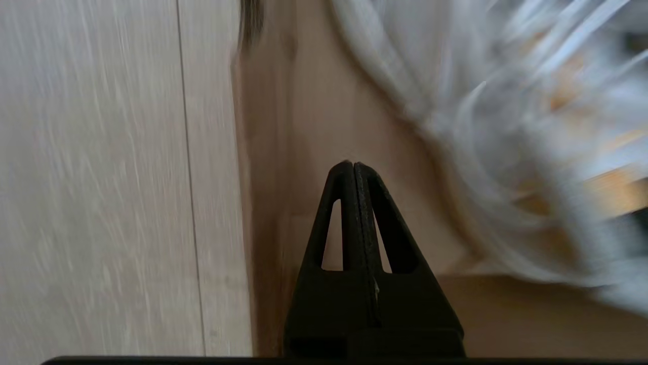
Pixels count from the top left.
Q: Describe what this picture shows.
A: A black gripper points over a brown surface, with a pale wood-grain surface on the left and a blurry whitish, partly see-through item with orange-yellow patches on the right.
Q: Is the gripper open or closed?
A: Closed
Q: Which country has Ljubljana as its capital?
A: Slovenia
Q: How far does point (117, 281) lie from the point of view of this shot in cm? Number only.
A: 26.2
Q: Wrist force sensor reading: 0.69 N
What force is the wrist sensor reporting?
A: The wrist sensor is reporting 0.69 N.
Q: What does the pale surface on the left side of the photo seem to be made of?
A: Wood or wood-look laminate
